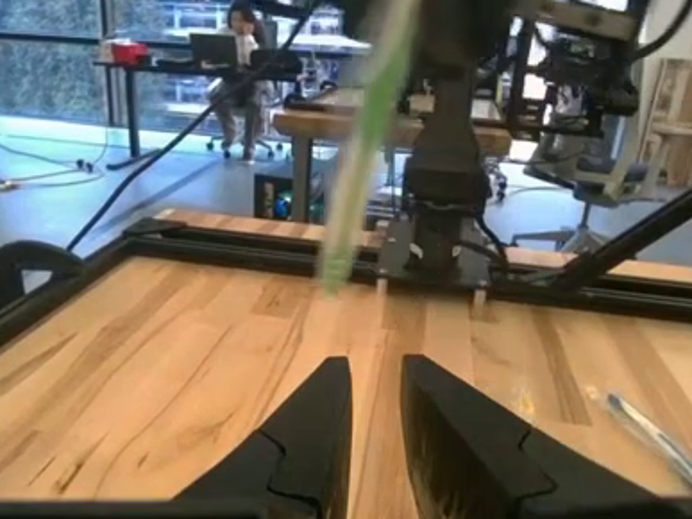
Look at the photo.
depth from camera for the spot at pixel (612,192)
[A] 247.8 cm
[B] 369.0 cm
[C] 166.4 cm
A
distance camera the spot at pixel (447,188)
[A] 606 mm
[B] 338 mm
A
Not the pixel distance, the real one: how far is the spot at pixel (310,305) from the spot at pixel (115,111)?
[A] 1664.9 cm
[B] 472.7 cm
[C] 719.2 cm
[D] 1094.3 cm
B
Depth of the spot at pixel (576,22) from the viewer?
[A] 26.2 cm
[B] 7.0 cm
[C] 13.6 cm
A
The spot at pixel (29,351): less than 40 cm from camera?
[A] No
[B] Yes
A
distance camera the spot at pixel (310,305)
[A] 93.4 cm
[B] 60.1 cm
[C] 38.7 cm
B
